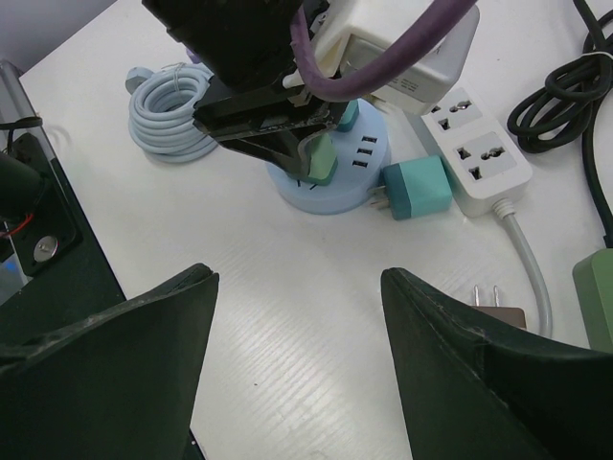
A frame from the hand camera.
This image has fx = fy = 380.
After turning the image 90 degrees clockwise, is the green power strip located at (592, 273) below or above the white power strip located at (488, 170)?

Below.

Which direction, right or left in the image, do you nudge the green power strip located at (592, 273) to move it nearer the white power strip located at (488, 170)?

Left.

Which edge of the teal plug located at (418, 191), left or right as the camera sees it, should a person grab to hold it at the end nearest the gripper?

Left.

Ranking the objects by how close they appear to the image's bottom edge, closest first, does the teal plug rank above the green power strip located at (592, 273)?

No.

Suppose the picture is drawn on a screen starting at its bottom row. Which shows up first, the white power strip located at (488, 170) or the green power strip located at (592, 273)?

The green power strip.

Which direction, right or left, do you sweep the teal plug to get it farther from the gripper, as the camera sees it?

Right.

